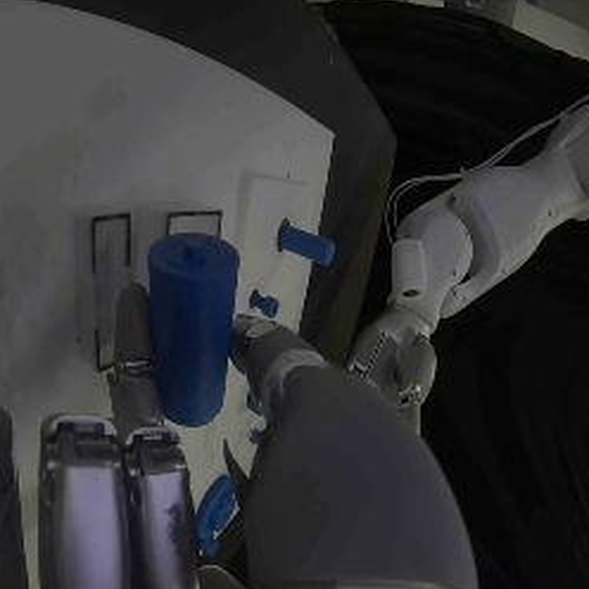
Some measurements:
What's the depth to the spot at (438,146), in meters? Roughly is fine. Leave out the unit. 1.25
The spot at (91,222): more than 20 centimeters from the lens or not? nope
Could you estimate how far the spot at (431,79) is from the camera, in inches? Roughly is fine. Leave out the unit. 48
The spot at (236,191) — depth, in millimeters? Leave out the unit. 205
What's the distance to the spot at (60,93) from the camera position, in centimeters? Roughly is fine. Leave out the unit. 9
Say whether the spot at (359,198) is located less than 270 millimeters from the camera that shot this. nope
